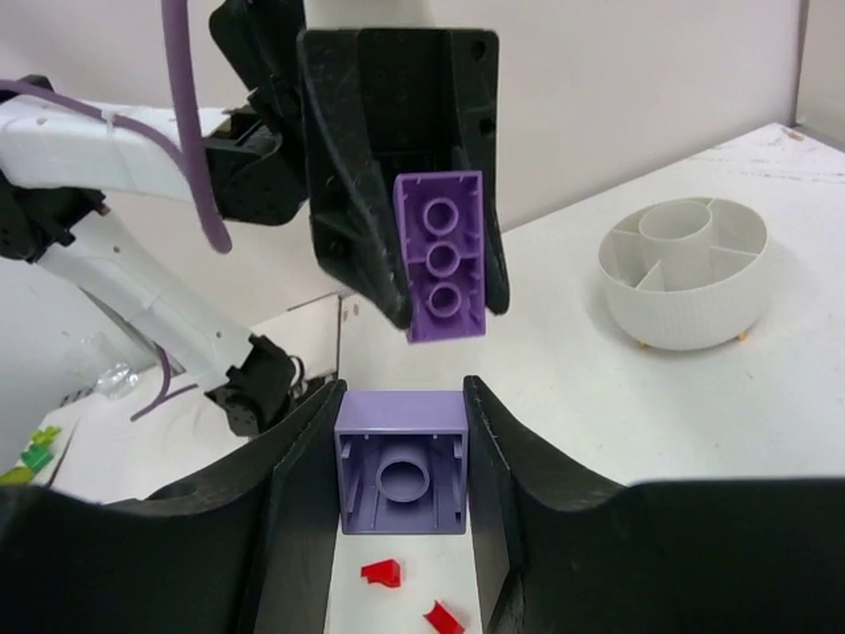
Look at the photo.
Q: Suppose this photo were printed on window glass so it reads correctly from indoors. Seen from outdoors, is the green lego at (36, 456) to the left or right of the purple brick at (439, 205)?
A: Right.
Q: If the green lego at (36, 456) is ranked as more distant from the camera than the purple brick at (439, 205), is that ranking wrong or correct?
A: Correct.
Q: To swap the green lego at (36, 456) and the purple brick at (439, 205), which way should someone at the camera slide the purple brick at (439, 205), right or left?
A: Left.
